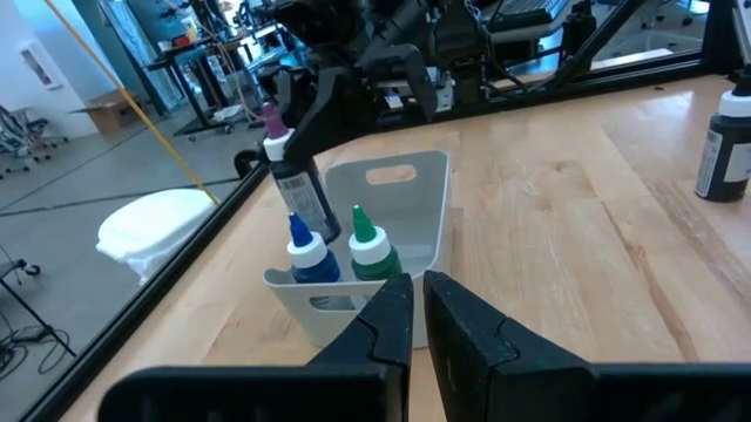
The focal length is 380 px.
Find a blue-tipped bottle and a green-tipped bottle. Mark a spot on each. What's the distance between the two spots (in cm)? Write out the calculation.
Blue-tipped bottle: pixel (311, 257), depth ≈ 27.9 cm
Green-tipped bottle: pixel (377, 264), depth ≈ 26.5 cm
Difference in the image plane ≈ 4.8 cm
Depth difference = 27.9 − 26.5 = 1.4 cm
Distance = √(difference in the image plane² + depth difference²) = √(4.8² + 1.4²) = 5.0 cm
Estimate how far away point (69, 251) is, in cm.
258.4
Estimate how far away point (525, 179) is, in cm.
47.5
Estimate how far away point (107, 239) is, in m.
1.280
